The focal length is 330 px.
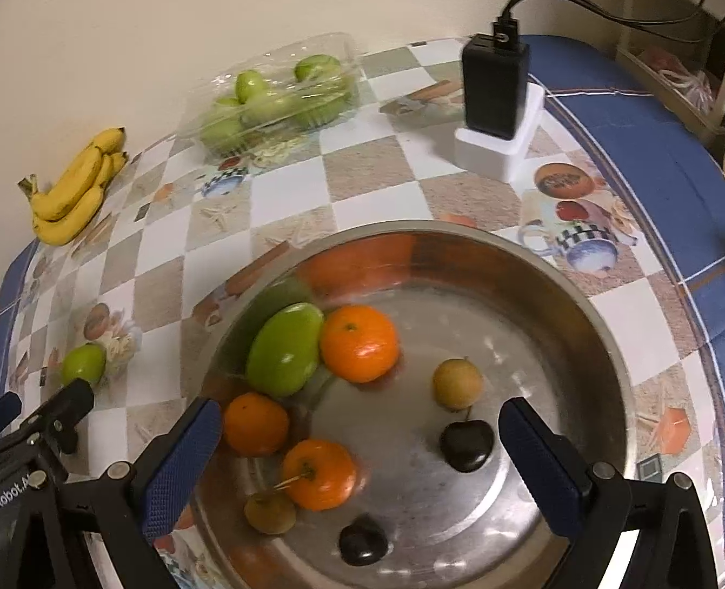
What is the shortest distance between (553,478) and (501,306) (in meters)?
0.116

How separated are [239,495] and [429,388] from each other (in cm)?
12.3

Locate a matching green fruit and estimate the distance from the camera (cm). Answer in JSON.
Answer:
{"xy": [285, 350], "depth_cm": 16.5}

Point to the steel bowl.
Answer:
(598,312)

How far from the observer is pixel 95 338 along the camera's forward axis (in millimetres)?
245

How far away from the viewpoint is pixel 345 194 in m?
0.240

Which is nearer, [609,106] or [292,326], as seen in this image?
[292,326]

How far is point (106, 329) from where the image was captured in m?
0.245

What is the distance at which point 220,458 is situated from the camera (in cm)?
15.8

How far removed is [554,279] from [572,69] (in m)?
0.332

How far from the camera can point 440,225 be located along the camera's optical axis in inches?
6.80

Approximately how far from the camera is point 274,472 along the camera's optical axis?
0.536 ft

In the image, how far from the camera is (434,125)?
25.5cm

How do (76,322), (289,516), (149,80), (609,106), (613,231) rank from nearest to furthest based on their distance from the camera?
(289,516) → (613,231) → (609,106) → (76,322) → (149,80)

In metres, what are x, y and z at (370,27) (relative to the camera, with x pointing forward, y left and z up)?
(0.315, -0.011, 0.334)

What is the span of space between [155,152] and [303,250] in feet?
1.168

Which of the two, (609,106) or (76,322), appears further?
(76,322)

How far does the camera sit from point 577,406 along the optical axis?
5.41 inches

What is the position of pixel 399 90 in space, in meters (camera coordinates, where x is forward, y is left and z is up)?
(0.290, -0.038, 0.207)
